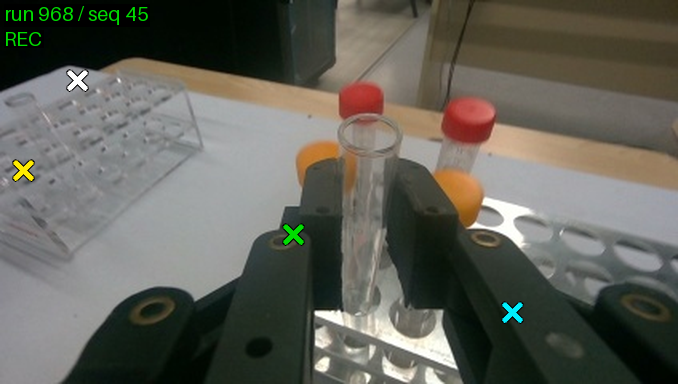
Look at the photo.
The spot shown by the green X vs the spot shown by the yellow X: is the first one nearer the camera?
yes
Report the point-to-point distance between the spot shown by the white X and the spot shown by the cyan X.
It's about 23.8in.
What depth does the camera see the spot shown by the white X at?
It's roughly 18.9in from the lens.
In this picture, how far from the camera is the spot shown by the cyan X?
Roughly 2.1in from the viewpoint.
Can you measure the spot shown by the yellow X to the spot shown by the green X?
About 9.6in, straight-line.
